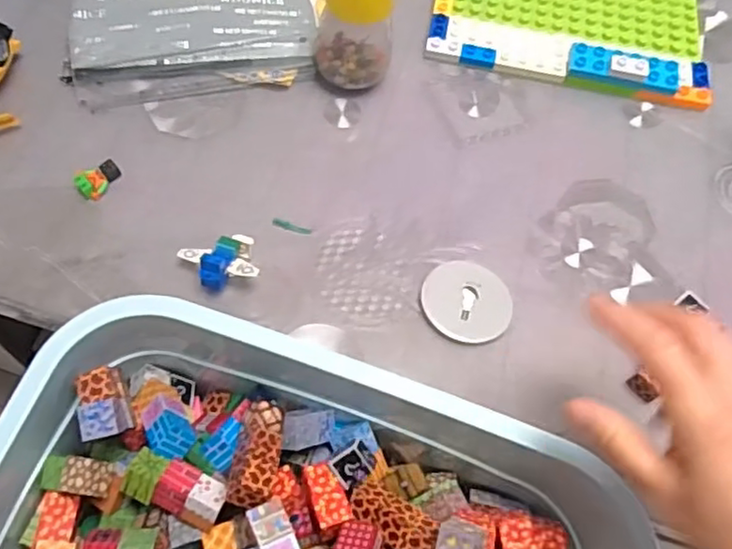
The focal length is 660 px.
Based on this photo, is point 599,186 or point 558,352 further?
point 599,186

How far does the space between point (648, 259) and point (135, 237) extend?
39.9 centimetres

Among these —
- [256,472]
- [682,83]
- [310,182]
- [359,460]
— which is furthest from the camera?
[682,83]

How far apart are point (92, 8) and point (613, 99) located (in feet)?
1.53

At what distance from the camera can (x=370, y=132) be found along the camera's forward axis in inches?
22.18

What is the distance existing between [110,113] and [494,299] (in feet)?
1.15

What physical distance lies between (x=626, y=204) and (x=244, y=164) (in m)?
0.31

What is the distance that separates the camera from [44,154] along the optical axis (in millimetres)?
505

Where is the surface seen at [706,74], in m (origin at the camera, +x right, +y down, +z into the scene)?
(0.303, -0.180, 0.617)

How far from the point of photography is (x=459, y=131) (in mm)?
570

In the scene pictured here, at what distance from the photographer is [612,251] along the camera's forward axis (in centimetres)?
53.3

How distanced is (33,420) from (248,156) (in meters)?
0.27

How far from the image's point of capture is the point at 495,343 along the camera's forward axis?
1.594ft

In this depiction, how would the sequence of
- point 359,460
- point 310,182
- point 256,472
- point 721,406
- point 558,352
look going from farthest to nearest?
point 310,182 > point 558,352 > point 359,460 > point 256,472 > point 721,406

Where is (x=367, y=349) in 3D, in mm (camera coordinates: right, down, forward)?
(-1, 52, 465)

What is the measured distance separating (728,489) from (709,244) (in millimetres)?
282

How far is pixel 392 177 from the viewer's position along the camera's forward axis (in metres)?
0.54

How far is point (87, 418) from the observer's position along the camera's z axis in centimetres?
36.2

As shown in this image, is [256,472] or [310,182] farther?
[310,182]

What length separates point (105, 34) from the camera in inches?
21.25

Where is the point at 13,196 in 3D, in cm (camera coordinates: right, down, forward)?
(-27.4, -6.0, 48.4)

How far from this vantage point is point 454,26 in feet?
2.00

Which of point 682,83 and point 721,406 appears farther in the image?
point 682,83
